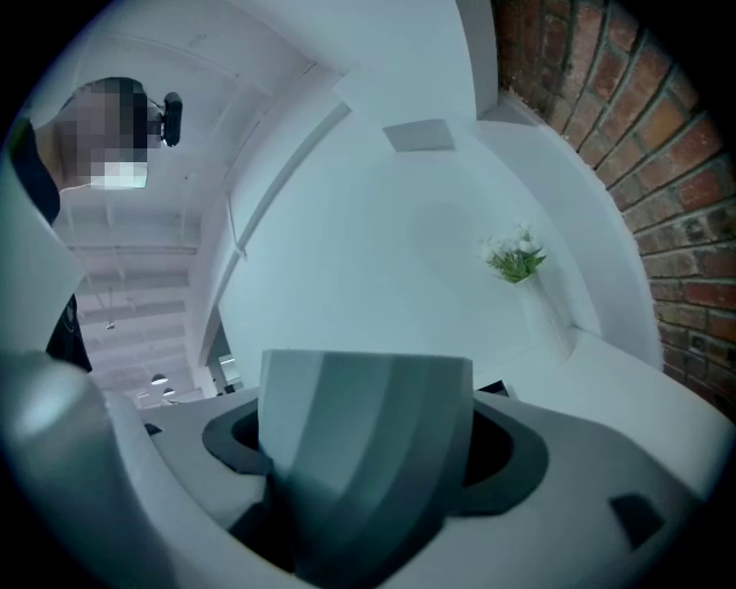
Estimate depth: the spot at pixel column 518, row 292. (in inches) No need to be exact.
approx. 14in
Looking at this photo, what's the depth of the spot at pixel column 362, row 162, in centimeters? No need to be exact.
approx. 65cm
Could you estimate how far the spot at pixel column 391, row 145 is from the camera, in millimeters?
approx. 575mm
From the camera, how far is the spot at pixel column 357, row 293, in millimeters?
approx. 706mm
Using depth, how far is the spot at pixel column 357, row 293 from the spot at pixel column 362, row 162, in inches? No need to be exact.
approx. 23in
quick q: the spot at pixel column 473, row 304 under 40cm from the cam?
nope
